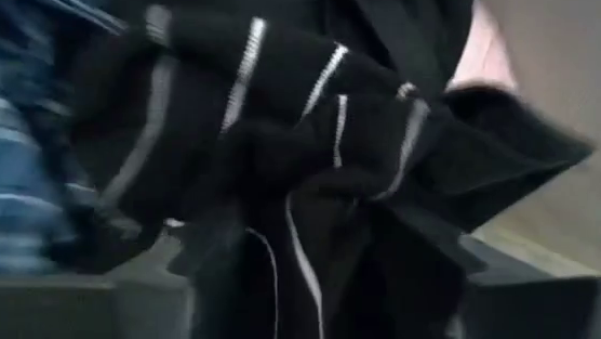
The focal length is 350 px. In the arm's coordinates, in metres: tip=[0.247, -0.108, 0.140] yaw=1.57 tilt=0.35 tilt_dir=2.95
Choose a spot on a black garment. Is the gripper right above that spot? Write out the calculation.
Black garment: at (278, 155)
Where the gripper would land: (303, 204)
Offset right in the picture ≈ -0.009 m
Offset up in the picture ≈ 0.016 m
Picture right, in the arm's axes = (cos(yaw), sin(yaw)) = (cos(1.57), sin(1.57)) = (0.001, 1.000)
Picture up, in the arm's axes = (-sin(yaw), cos(yaw)) = (-1.000, 0.001)
Move = offset right * picture right + offset up * picture up = -0.009 * (0.001, 1.000) + 0.016 * (-1.000, 0.001) = (-0.016, -0.009) m
Target = tip + move = (0.247, -0.108) + (-0.016, -0.009) = (0.231, -0.117) m
Length of the move = sqrt((-0.016)^2 + (-0.009)^2) = 0.018 m
Lined up (within 0.02 m)? 0.018 < 0.02, so yes
